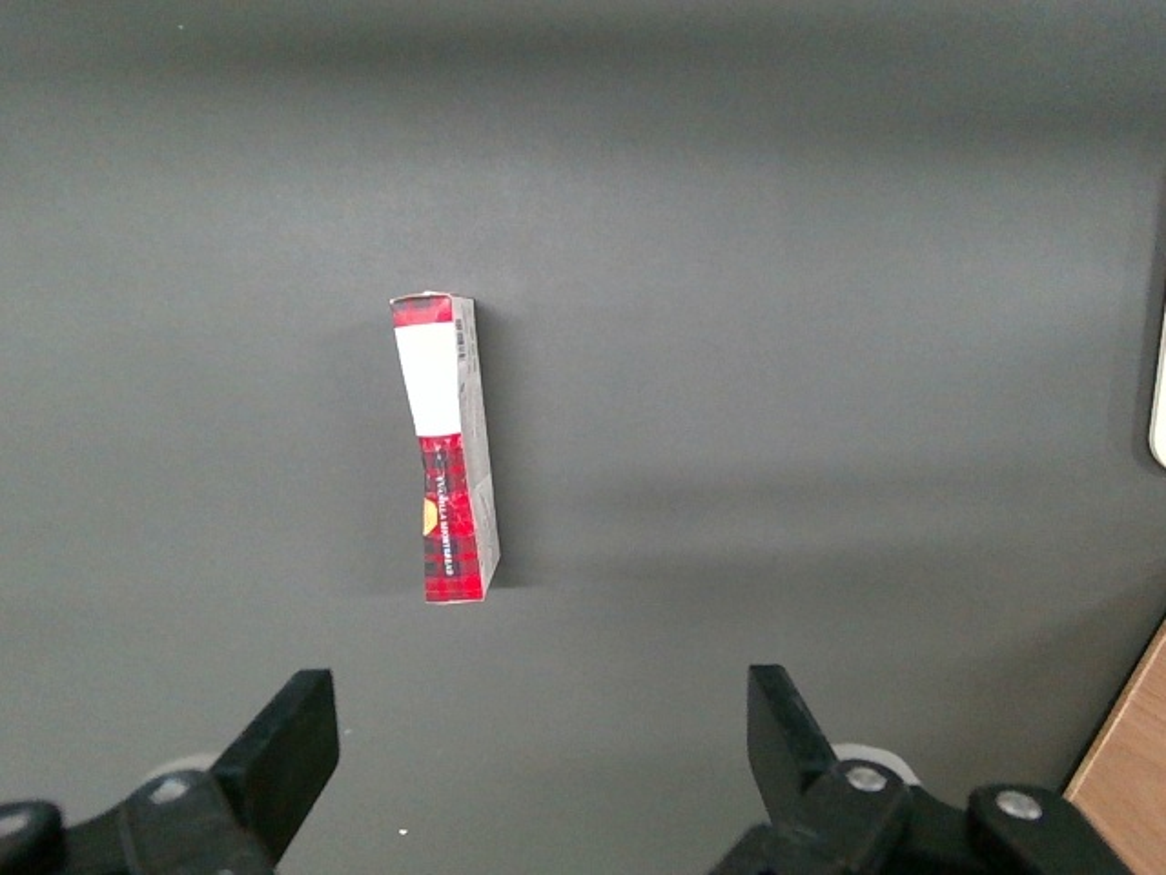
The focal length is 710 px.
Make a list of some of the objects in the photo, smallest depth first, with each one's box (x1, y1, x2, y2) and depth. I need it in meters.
red and white box: [392, 292, 501, 603], 0.430 m
white plastic object: [833, 744, 922, 786], 0.595 m

